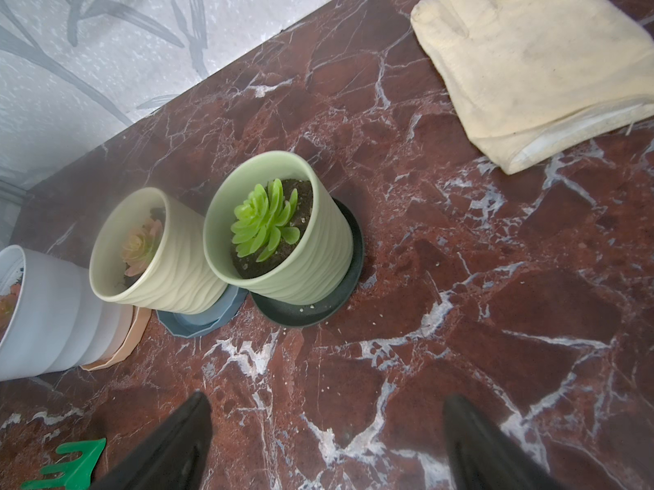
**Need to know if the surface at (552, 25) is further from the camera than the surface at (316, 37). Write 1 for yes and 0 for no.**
0

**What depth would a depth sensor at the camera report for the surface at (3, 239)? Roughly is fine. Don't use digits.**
sixty-five centimetres

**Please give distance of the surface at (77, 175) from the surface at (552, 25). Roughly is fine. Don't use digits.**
eighty centimetres

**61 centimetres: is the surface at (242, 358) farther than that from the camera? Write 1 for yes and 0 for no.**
0

